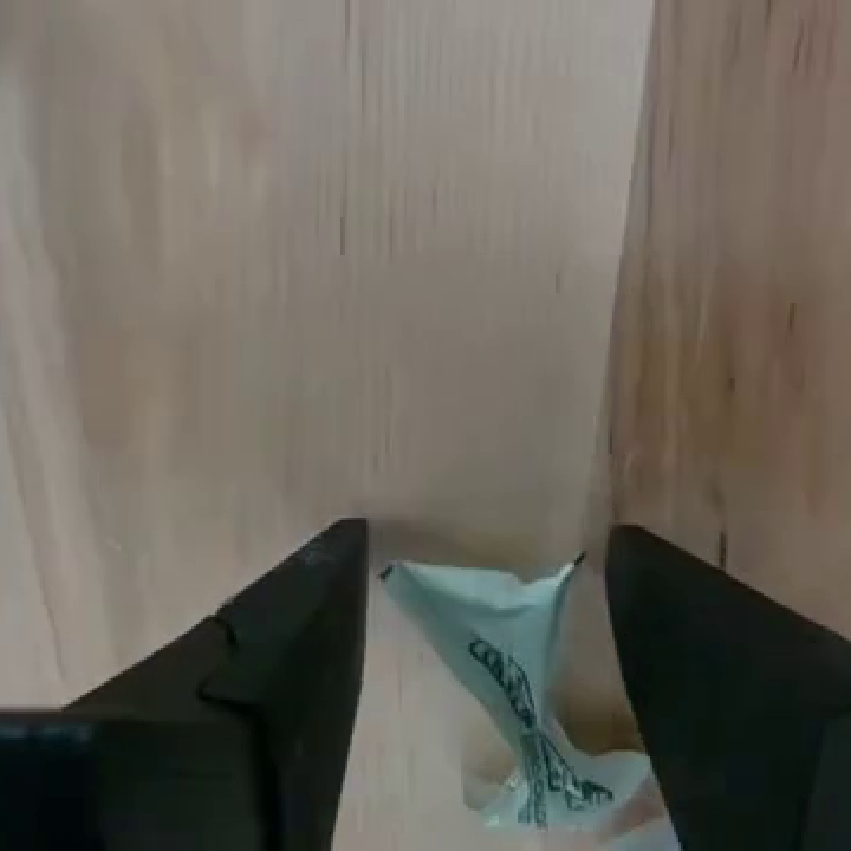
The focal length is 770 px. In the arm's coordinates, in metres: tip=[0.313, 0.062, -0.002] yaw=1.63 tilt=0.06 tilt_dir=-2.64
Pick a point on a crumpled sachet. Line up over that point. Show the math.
Crumpled sachet: at (511, 674)
Where the gripper would land: (500, 565)
Error right in the picture ≈ 0.002 m
Error up in the picture ≈ -0.016 m
Picture right, in the arm's axes = (cos(yaw), sin(yaw)) = (cos(1.63), sin(1.63)) = (-0.059, 0.998)
Picture up, in the arm's axes = (-sin(yaw), cos(yaw)) = (-0.998, -0.059)
Move = error right × picture right + error up × picture up = 0.002 × (-0.059, 0.998) + (-0.016) × (-0.998, -0.059) = (0.016, 0.003) m
Goal = tip + move = (0.313, 0.062) + (0.016, 0.003) = (0.329, 0.065) m
Distance to move = √(0.016² + 0.003²) = 0.016 m
Lined up before the move (within 0.02 m)? 0.016 < 0.02, so yes
